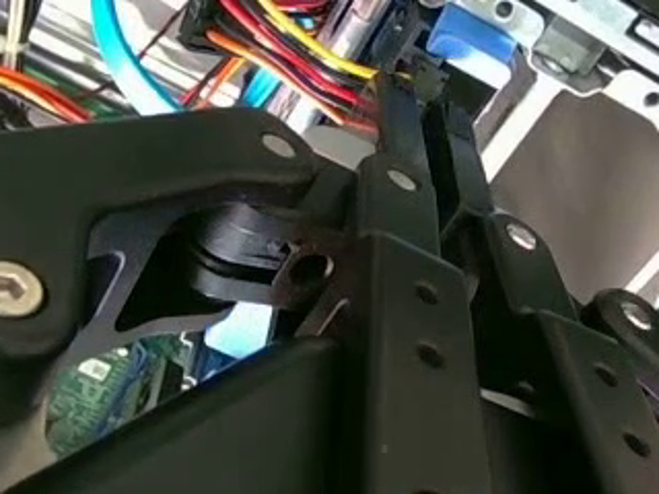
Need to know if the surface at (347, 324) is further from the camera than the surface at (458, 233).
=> No.
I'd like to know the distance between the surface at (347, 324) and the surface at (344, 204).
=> 3 cm.
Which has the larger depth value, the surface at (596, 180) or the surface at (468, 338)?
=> The surface at (596, 180).
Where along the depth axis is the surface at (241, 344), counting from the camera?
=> 20 cm.
